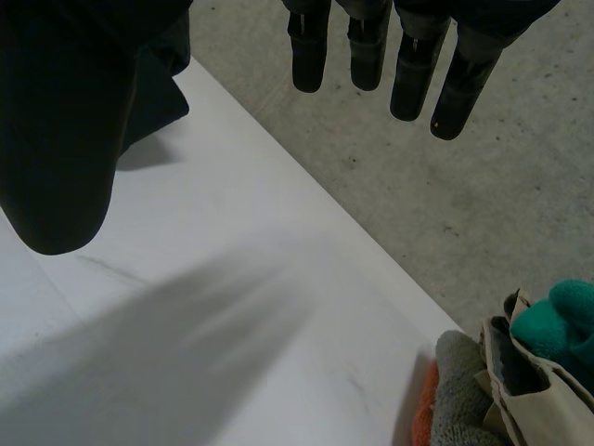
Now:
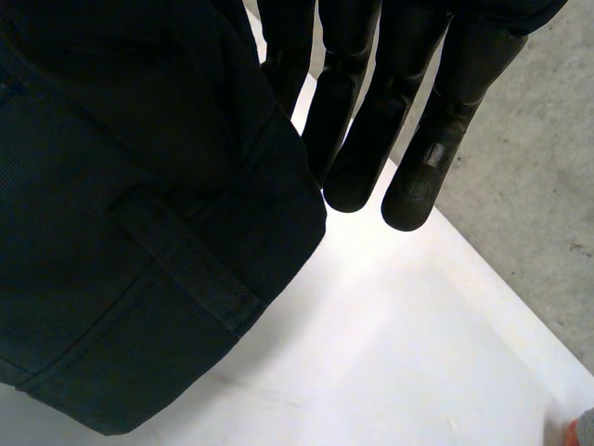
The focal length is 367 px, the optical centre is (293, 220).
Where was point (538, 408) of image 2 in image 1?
[414, 346]
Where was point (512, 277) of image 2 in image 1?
[403, 260]
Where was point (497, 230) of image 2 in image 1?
[388, 220]
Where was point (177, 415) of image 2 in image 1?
[84, 290]
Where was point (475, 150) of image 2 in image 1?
[366, 153]
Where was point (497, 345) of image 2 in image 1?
[383, 301]
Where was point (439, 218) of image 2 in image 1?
[340, 211]
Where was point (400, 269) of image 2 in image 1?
[297, 236]
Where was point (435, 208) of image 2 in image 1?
[338, 204]
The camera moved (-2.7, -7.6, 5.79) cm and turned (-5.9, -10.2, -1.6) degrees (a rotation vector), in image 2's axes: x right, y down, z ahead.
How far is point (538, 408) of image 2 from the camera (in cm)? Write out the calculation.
In image 1: (414, 346)
Lens distortion: small
Corrected for the turn = (414, 346) rotated by (5.9, 10.2, 1.6) degrees = (483, 317)
Shift in y = 317 - 408 = -91 px
Pixels from centre = 317 - 220 = 97 px
Depth = (focal length * move down - pixels from centre * move ahead) / shift = (367 * (-7.6) - 97 * 5.79) / (-91) = (-2789.2 - 561.63) / (-91) = -3350.83 / (-91) = 36.8 cm
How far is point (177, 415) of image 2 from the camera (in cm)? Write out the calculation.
In image 1: (84, 290)
Lens distortion: small
Corrected for the turn = (84, 290) rotated by (5.9, 10.2, 1.6) degrees = (164, 243)
Shift in y = 243 - 415 = -172 px
Pixels from centre = 243 - 220 = 23 px
Depth = (focal length * move down - pixels from centre * move ahead) / shift = (367 * (-7.6) - 23 * 5.79) / (-172) = (-2789.2 - 133.17) / (-172) = -2922.37 / (-172) = 17.0 cm
